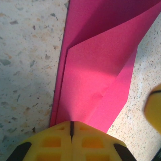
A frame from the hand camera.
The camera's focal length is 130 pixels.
Query: How far off is the paper at (97, 77) from whoever took this picture, in millimetres? Use a full sentence.
Result: Measured from the camera, the paper at (97, 77) is 98 mm away.
Query: Move the jaws to point at the paper at (97, 77): how far each way, in millimetres? Use a full sentence.
Result: In its own frame, the gripper should go toward the paper at (97, 77) by 19 mm to the right and 30 mm up.
